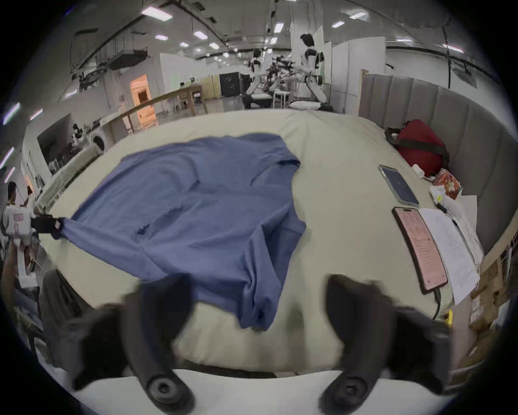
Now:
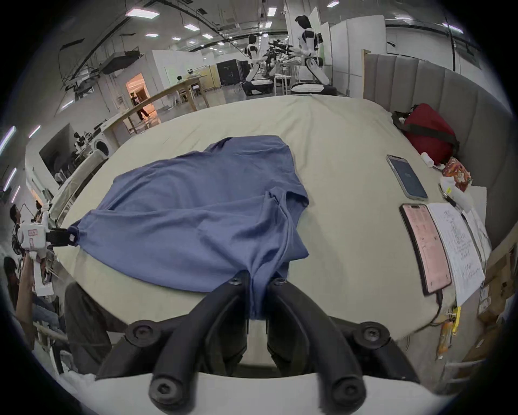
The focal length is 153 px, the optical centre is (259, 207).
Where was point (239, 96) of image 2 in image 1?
[238, 107]
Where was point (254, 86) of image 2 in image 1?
[253, 100]
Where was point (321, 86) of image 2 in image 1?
[318, 103]
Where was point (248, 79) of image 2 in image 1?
[248, 92]
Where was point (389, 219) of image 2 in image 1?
[382, 220]
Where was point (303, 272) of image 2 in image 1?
[298, 266]
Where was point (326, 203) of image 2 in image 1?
[320, 202]
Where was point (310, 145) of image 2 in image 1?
[305, 152]
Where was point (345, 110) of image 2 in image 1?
[340, 125]
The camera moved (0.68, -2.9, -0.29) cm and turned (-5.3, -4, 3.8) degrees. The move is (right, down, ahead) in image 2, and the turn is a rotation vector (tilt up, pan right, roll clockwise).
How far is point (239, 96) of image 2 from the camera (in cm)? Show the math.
In image 1: (238, 107)
Lens distortion: too large to triangulate
Depth ~ 337.2 cm
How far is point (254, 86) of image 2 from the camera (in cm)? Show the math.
In image 1: (253, 100)
Lens distortion: too large to triangulate
Depth ~ 274.1 cm
